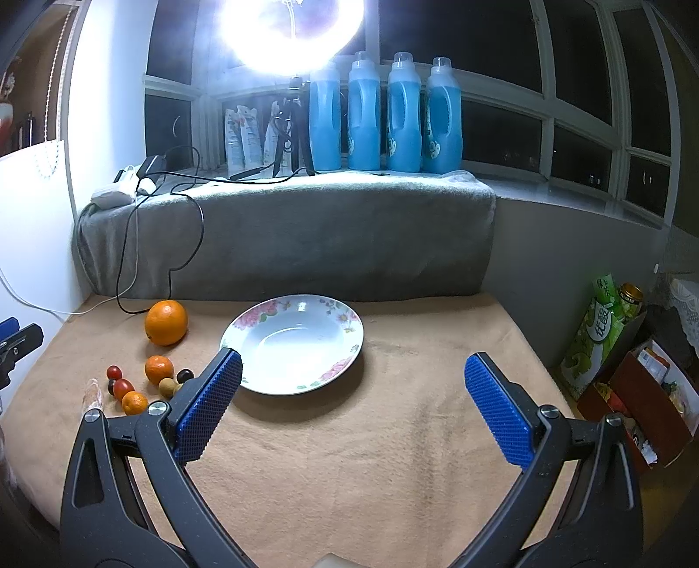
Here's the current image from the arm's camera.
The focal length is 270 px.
### The spot at pixel (251, 414) closer than the floral white plate at (292, 343)? Return a boolean.
True

### From this vantage point, how far off is the spot at pixel (449, 361)? Report lengths in centimeters. Round it. Leave out the unit.
31

### distance camera the big orange at (166, 322)
Report lengths in centimeters. Round it. Leave out the unit.
31

### Less than 7 cm from the camera: is that where the spot at pixel (443, 485) is? Return a boolean.
False

### Estimate the distance between the camera and the spot at pixel (560, 150). Report lengths in centimeters. Round it. Leave out the unit.
98

### Could you estimate how much farther the spot at pixel (167, 195) is from the camera than the spot at pixel (332, 375)? Report lengths in centimeters. Round it. Leave out the unit.
12

### From where this photo was taken, how far away is the spot at pixel (148, 251)? Report lengths in centimeters. Round it. Leave out the unit.
39

